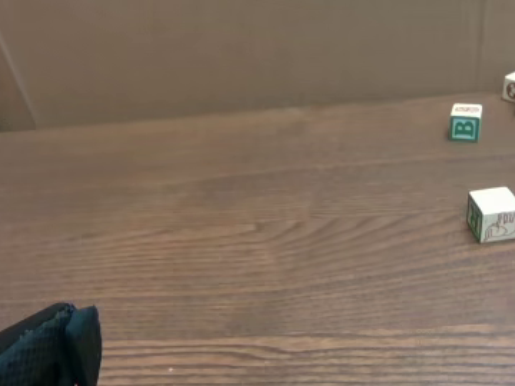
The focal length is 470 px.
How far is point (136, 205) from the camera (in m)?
0.460
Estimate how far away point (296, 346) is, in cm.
29.3
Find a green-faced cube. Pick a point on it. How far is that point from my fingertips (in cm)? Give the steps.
Where the fingertips would meet: at (307, 331), depth ≈ 9.5 cm
Green-faced cube: at (468, 110), depth ≈ 48.9 cm
Ahead = object depth - fingertip depth = 48.9 - 9.5 = 39.4 cm
Right of the fingertips ≈ 16.5 cm
Down from the fingertips ≈ -9.3 cm
Total distance = sqrt(ahead^2 + right^2 + down^2) = sqrt(39.4^2 + 16.5^2 + (-9.3)^2) = 43.7 cm
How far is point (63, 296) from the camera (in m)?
0.355
